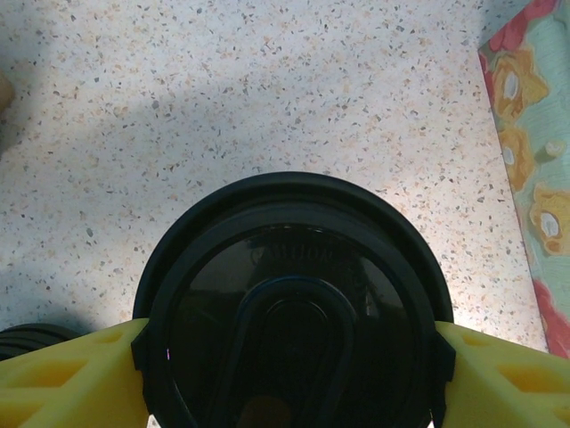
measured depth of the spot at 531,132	0.176 m
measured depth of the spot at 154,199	0.205 m
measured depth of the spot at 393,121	0.206 m
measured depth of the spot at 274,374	0.084 m
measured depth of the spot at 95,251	0.205 m
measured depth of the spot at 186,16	0.208 m
